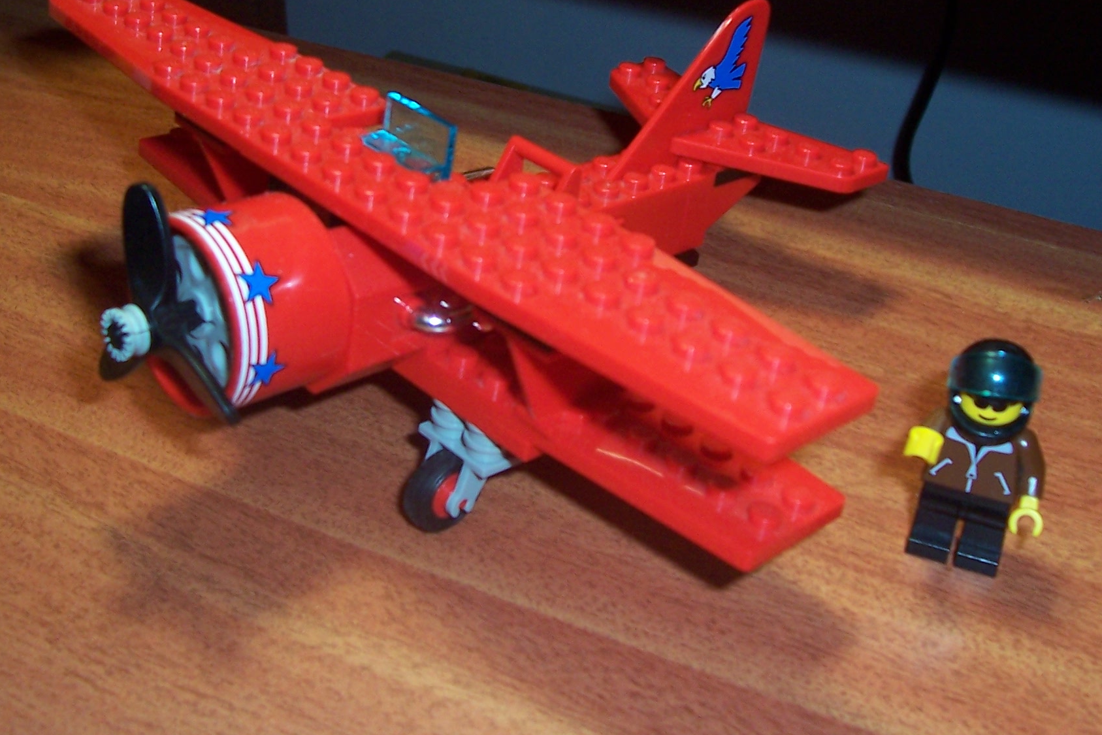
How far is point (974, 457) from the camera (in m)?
0.226
